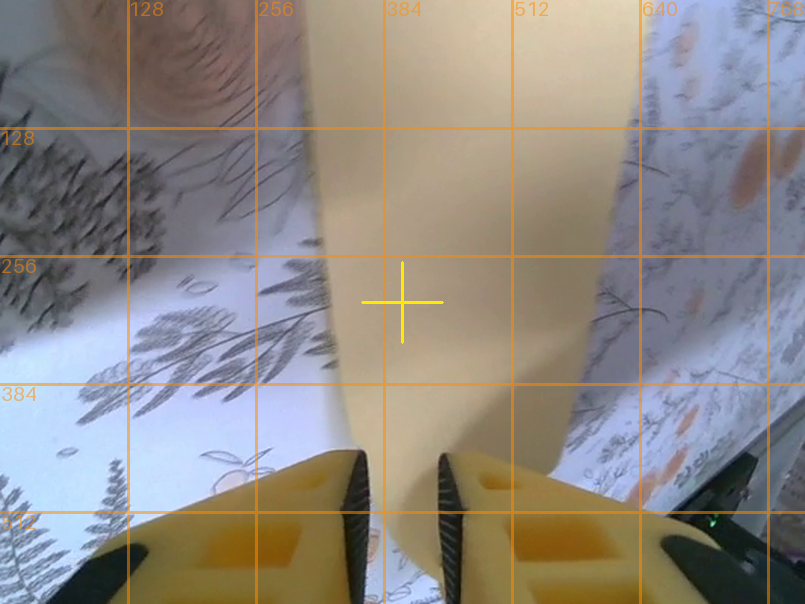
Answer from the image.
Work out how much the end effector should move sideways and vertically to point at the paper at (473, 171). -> 0.018 metres to the right, then 0.028 metres up
